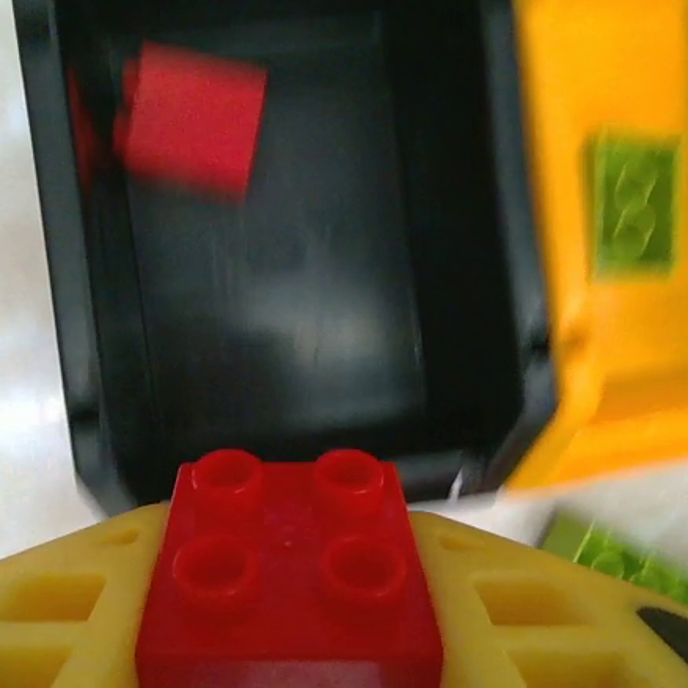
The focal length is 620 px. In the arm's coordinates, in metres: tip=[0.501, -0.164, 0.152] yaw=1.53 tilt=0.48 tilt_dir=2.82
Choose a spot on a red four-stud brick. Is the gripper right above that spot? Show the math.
Red four-stud brick: pixel (288, 563)
Where the gripper would land: (290, 541)
Gap right in the image ~ -0.004 m
Gap up in the image ~ 0.007 m (measured in the arm's xy plane; from this camera angle, the point appears below the landing spot)
Image right, in the arm's axes = (cos(yaw), sin(yaw)) = (cos(1.53), sin(1.53)) = (0.041, 0.999)
Image up, in the arm's axes = (-sin(yaw), cos(yaw)) = (-0.999, 0.041)
Move = gap right * image right + gap up * image up = -0.004 * (0.041, 0.999) + 0.007 * (-0.999, 0.041) = (-0.007, -0.004) m
Goal = tip + move = (0.501, -0.164) + (-0.007, -0.004) = (0.494, -0.168) m
Length of the move = sqrt((-0.007)**2 + (-0.004)**2) = 0.008 m
Lined up (within 0.02 m)? 0.008 < 0.02, so yes
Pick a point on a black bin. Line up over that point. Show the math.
Black bin: pixel (296, 311)
Where the gripper would land: (290, 541)
Gap right in the image ~ 0.021 m
Gap up in the image ~ 0.036 m
Image right, in the arm's axes = (cos(yaw), sin(yaw)) = (cos(1.53), sin(1.53)) = (0.041, 0.999)
Image up, in the arm's axes = (-sin(yaw), cos(yaw)) = (-0.999, 0.041)
Move = gap right * image right + gap up * image up = 0.021 * (0.041, 0.999) + 0.036 * (-0.999, 0.041) = (-0.035, 0.022) m
Goal = tip + move = (0.501, -0.164) + (-0.035, 0.022) = (0.466, -0.142) m
Length of the move = sqrt((-0.035)**2 + 0.022**2) = 0.041 m
Lined up to begin with (within 0.02 m)? 0.041 >= 0.02, so no
